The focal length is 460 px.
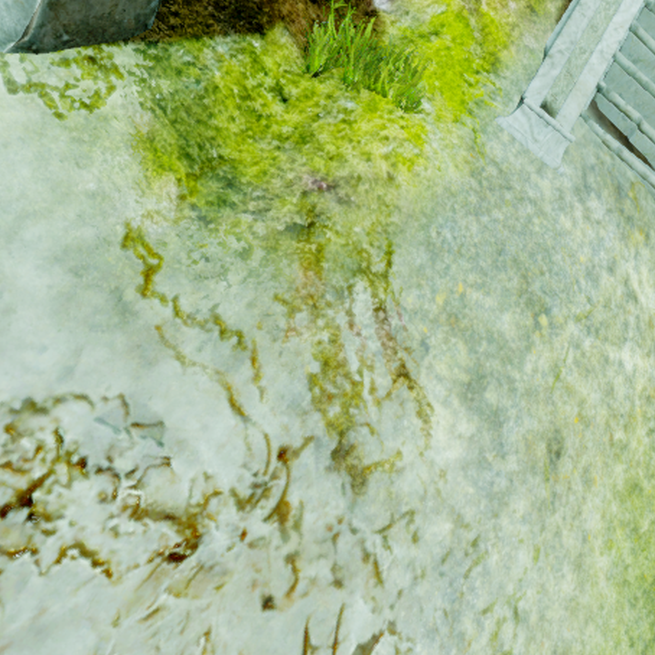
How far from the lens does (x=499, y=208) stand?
3.25 m

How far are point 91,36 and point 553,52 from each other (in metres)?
3.44

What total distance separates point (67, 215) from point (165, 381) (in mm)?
898

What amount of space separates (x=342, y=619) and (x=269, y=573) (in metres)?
0.43

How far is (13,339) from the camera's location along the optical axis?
207 centimetres

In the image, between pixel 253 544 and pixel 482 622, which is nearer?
pixel 253 544

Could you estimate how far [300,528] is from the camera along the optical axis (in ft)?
7.06

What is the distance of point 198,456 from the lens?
7.00 feet

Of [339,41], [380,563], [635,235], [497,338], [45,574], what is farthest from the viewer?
[635,235]

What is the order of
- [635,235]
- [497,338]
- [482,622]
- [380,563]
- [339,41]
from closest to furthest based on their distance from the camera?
[380,563]
[482,622]
[497,338]
[339,41]
[635,235]

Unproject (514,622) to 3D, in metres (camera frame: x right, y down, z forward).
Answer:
(1.08, 1.70, 2.44)

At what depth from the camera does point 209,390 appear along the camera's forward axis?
2235mm

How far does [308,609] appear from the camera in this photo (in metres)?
2.05

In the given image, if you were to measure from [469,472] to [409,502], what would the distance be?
1.44 feet

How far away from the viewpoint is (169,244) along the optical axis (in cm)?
243

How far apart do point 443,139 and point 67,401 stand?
2750mm

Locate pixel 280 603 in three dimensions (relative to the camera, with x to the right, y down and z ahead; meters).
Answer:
(-0.22, 1.29, 2.03)

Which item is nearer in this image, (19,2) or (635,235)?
(19,2)

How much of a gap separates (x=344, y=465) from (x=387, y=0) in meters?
3.59

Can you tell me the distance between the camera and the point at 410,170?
9.67ft

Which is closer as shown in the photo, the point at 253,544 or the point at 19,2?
the point at 253,544

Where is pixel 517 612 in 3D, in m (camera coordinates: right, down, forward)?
(1.10, 1.66, 2.46)

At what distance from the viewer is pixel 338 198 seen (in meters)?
2.73
